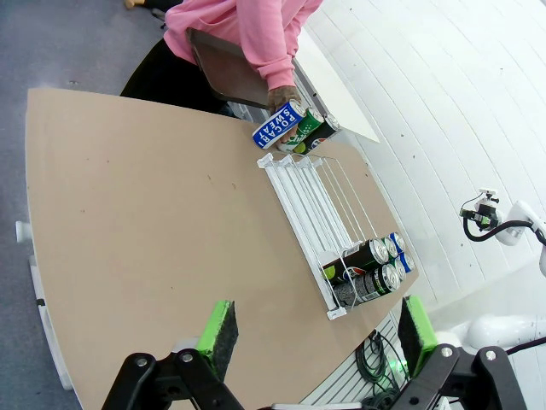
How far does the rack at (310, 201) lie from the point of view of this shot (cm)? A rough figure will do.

76cm

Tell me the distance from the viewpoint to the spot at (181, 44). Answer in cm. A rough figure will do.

72cm

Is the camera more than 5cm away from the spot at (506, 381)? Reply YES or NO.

YES

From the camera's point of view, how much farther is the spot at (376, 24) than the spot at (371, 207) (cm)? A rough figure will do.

94cm

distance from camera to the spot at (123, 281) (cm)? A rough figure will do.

36cm

